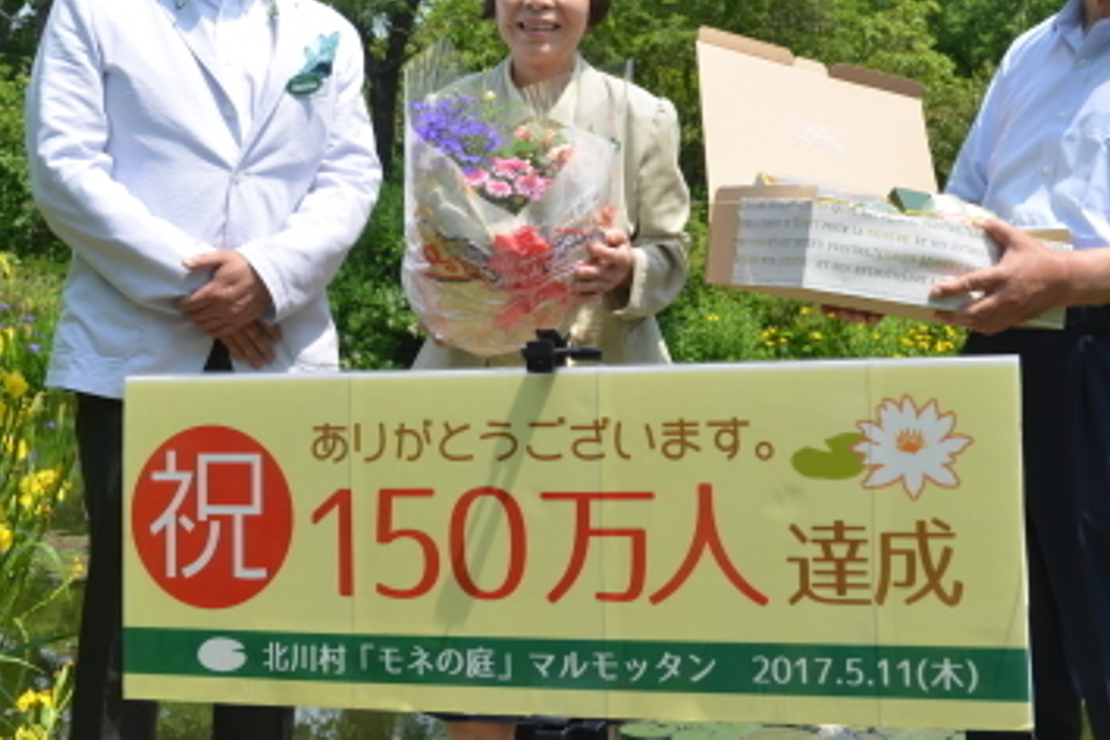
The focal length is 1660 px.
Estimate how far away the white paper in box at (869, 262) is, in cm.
189.9
